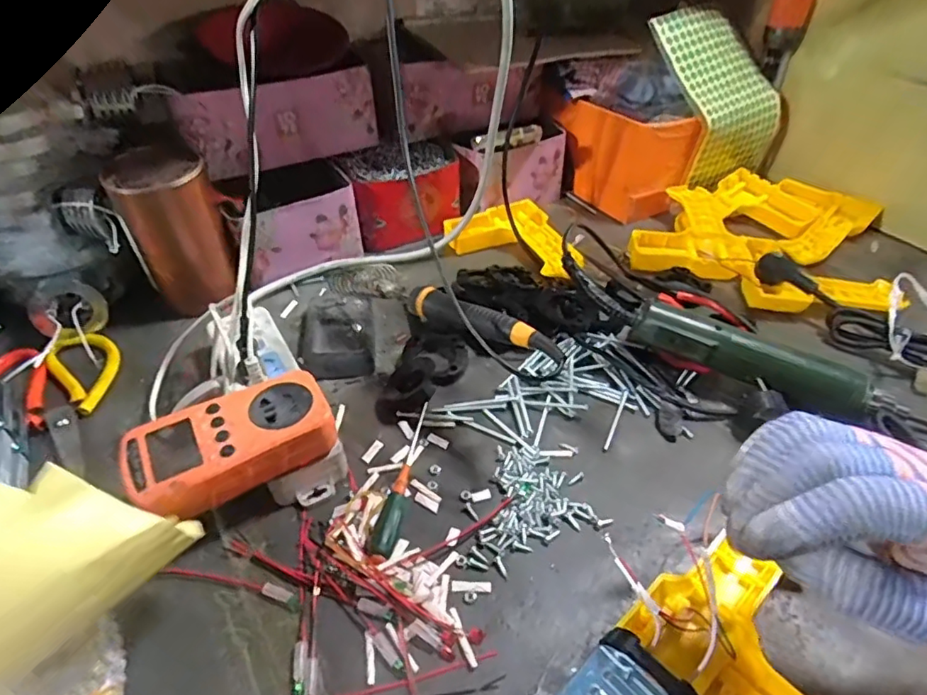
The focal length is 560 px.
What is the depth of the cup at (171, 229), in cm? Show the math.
Edge pixels: (142, 146), (224, 298)
True size: about 16.6 cm
Apparent size = sqrt((224 - 142)^2 + (298 - 146)^2) = 173 px
Depth = focal length * true size / apparent size = 560 * 16.6 / 173 = 53.7 cm
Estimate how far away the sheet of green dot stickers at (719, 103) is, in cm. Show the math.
Edge pixels: (680, 8), (718, 182)
True size: about 22.5 cm
Apparent size = sqrt((718 - 680)^2 + (182 - 8)^2) = 178 px
Depth = focal length * true size / apparent size = 560 * 22.5 / 178 = 70.8 cm
